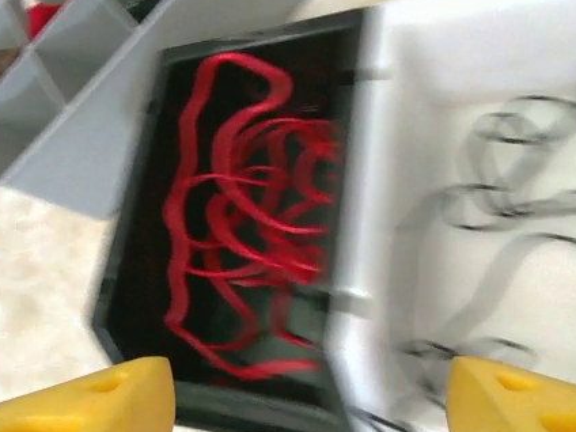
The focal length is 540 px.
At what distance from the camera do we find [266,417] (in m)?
0.21

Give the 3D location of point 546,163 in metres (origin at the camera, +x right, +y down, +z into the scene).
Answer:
(0.117, -0.024, 0.237)

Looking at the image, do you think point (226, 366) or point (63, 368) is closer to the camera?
point (226, 366)

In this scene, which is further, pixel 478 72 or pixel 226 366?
pixel 226 366

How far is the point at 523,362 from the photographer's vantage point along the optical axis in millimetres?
219

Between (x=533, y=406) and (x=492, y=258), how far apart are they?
17.5 centimetres

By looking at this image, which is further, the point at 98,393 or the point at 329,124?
the point at 329,124

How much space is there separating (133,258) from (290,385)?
0.10m

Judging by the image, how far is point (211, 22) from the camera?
0.31 metres

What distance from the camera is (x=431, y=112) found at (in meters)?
0.25

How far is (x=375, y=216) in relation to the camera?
7.39 inches

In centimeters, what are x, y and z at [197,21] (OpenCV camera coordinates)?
(-5.2, -11.3, 30.5)

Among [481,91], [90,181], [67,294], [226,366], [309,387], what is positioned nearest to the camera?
[481,91]

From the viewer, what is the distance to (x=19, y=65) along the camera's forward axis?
34.4 centimetres

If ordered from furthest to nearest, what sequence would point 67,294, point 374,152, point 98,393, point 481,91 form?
1. point 67,294
2. point 481,91
3. point 374,152
4. point 98,393

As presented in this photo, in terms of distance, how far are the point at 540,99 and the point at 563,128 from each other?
0.02 metres

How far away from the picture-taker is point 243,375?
0.905ft

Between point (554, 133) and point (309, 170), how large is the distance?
0.409 feet

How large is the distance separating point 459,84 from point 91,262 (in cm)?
26.7

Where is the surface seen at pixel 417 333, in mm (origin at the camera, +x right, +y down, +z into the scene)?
(50, 45, 207)

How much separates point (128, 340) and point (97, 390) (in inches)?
6.77

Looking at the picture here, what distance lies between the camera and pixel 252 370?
27.6 centimetres

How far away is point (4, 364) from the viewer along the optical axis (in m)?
0.38
